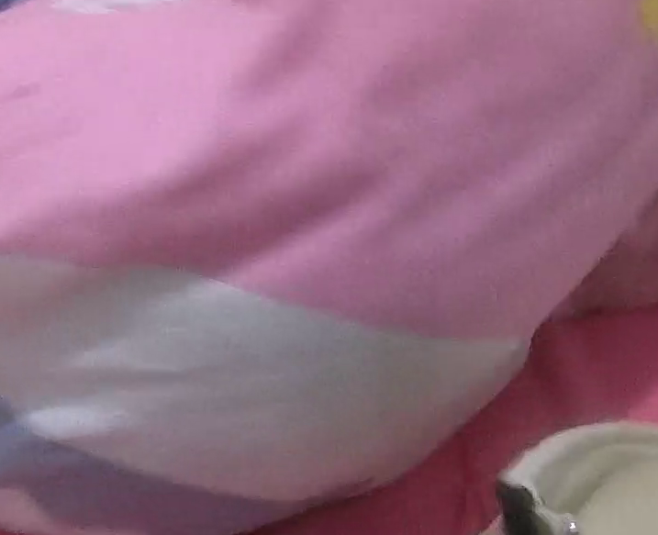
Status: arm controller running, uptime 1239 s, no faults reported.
> Which of the point located at x=652, y=363 or the bulky pink duvet located at x=331, y=116 is the shorter distance from the camera?
The bulky pink duvet
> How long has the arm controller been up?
It has been up for 1239 s.
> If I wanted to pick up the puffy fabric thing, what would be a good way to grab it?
Pinch a fold and lift gently
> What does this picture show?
It shows a close-up of soft, puffy pink and white fabric lying on a reddish-pink cloth, with a pale rounded object in the lower right corner.
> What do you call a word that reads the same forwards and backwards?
A palindrome
> Which has the larger depth value, the spot at pixel x=369, y=495 or the spot at pixel x=269, y=142?
The spot at pixel x=369, y=495
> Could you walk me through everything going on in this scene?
A large, puffy piece of fabric with pink, whitish and purple-grey areas fills most of the view. It rests on a deeper reddish-pink cloth, and part of a pale, rounded object with a dark patch on its edge shows in the bottom right corner. The picture is a little blurry.
